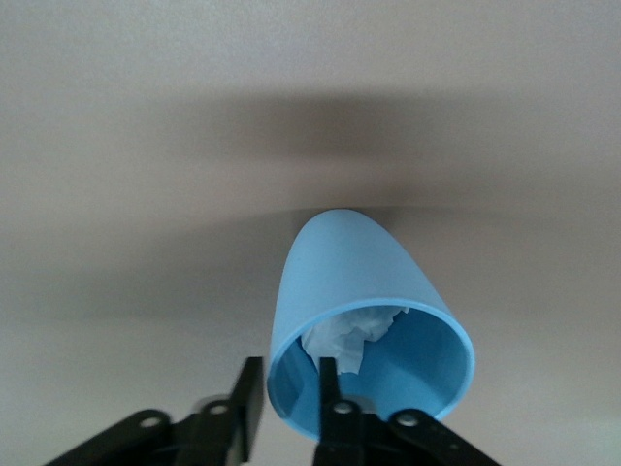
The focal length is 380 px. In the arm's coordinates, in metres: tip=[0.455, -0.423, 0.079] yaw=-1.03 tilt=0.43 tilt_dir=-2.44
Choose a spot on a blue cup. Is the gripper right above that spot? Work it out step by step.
Blue cup: at (345, 266)
Where the gripper would land: (289, 379)
Gap right in the picture ≈ 0.026 m
Gap up in the picture ≈ 0.044 m
Picture right, in the arm's axes = (cos(yaw), sin(yaw)) = (cos(-1.03), sin(-1.03)) = (0.515, -0.857)
Picture up, in the arm's axes = (-sin(yaw), cos(yaw)) = (0.857, 0.515)
Move = gap right * picture right + gap up * picture up = 0.026 * (0.515, -0.857) + 0.044 * (0.857, 0.515) = (0.051, 0.000) m
Target = tip + move = (0.455, -0.423) + (0.051, 0.000) = (0.506, -0.423) m
Distance to move = sqrt(0.051^2 + 0.000^2) = 0.051 m
Lined up (within 0.02 m)? 0.051 >= 0.02, so no
